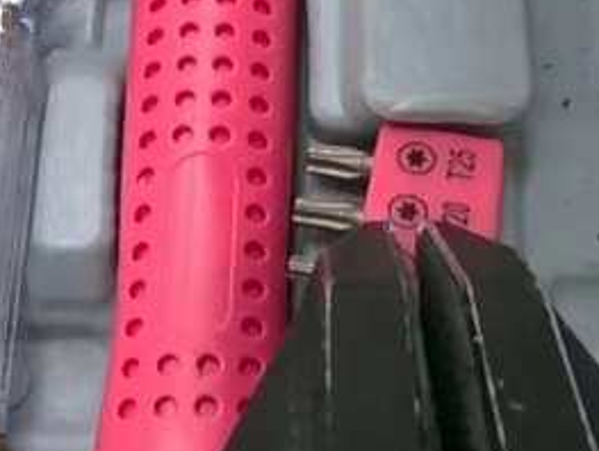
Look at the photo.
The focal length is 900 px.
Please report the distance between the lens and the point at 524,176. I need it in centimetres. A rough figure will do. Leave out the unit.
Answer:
12
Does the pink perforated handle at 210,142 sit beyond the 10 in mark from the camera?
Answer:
no
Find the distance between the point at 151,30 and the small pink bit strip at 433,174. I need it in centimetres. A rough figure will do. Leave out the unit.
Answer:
4
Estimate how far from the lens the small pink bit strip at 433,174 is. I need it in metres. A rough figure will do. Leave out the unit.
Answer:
0.11
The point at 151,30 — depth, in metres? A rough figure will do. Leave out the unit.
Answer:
0.12
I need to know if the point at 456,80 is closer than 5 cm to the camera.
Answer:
no
